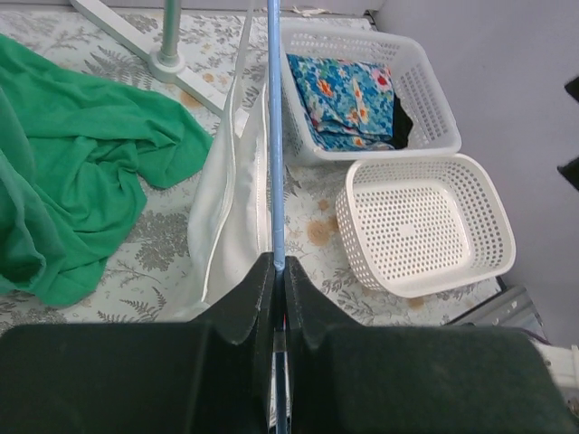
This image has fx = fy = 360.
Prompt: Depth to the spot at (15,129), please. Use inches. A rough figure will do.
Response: Approx. 10 in

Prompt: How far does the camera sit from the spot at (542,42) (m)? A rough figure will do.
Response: Approx. 0.63 m

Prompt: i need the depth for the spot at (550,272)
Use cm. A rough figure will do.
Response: Approx. 71 cm

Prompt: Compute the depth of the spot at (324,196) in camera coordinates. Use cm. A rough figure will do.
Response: Approx. 64 cm

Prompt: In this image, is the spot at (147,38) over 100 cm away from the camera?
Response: No

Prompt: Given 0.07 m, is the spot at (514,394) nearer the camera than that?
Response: Yes

